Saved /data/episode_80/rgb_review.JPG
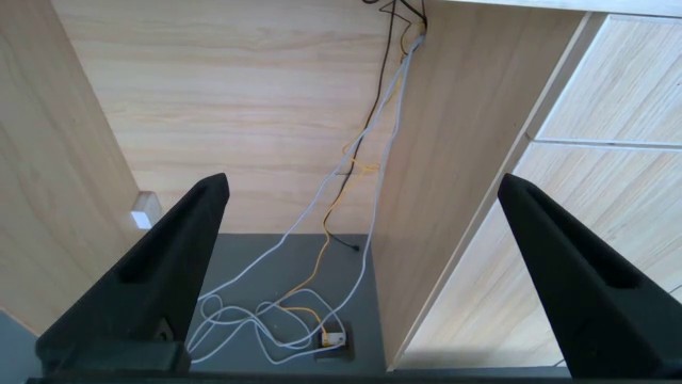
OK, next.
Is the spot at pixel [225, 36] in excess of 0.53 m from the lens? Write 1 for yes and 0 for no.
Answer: 1
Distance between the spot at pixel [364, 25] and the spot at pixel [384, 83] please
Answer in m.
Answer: 0.143 m.
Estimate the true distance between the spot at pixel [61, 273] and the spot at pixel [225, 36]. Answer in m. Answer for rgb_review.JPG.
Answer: 0.619 m.
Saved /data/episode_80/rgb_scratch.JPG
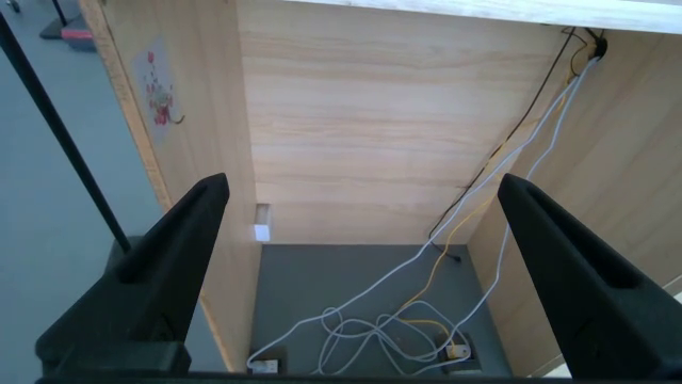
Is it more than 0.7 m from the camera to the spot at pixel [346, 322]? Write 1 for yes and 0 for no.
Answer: 1
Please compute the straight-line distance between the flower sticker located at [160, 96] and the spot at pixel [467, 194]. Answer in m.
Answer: 0.966 m.
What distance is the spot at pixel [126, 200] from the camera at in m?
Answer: 1.410 m.
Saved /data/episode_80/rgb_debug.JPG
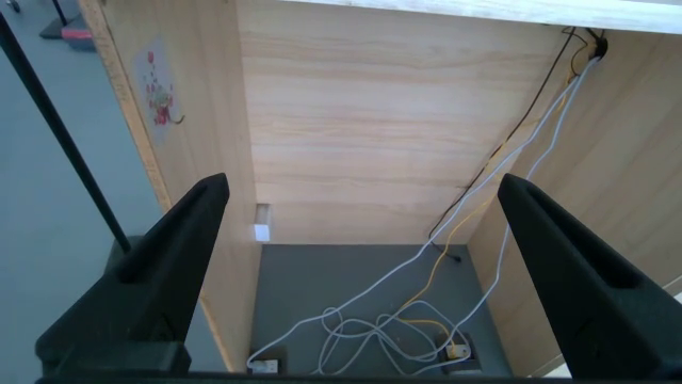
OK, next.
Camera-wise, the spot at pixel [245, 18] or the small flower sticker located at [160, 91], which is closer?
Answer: The small flower sticker located at [160, 91].
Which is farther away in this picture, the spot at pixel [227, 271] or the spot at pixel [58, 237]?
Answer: The spot at pixel [58, 237].
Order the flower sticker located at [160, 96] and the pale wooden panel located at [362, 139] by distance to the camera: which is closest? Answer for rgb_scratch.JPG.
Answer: The flower sticker.
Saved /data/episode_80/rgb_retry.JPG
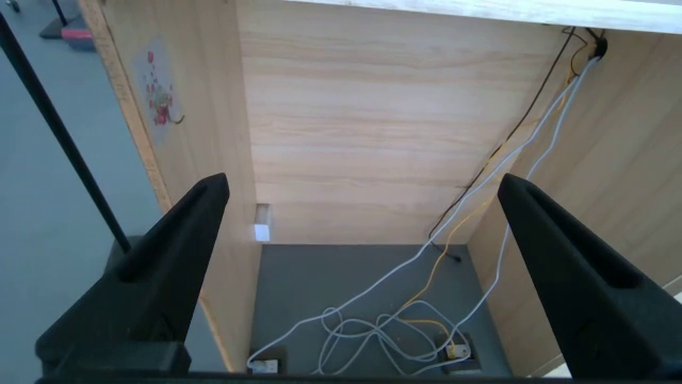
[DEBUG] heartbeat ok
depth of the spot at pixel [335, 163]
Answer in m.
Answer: 0.992 m.
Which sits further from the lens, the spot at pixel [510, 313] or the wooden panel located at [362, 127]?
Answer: The spot at pixel [510, 313].
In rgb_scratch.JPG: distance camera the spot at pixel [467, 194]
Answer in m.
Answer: 1.119 m.
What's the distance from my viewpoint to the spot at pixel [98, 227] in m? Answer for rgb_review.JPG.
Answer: 0.893 m.
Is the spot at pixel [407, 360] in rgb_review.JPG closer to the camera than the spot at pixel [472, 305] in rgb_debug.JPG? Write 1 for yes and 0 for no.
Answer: 1
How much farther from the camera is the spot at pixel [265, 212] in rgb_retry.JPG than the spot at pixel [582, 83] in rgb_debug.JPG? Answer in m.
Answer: 0.225 m.
